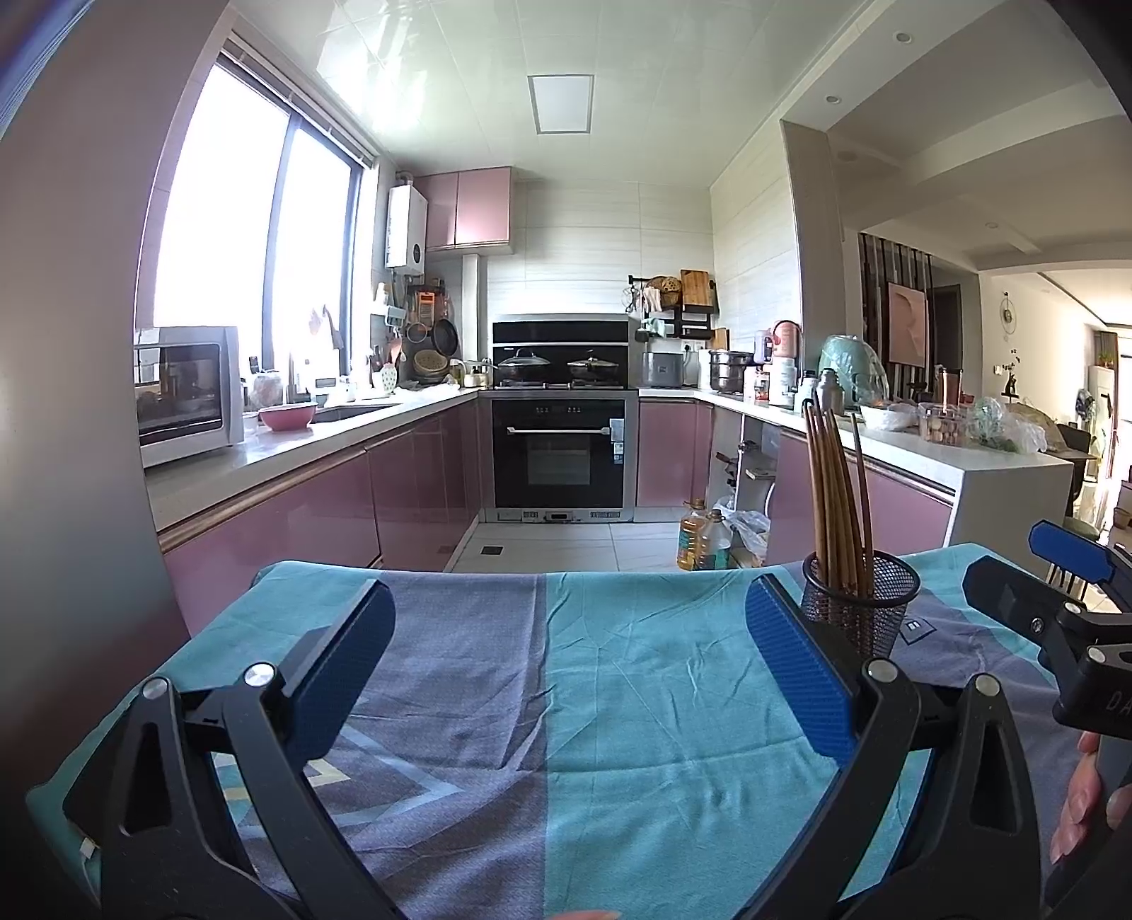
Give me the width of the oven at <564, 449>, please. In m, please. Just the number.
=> 0.84
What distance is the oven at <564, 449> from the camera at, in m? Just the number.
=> 2.50
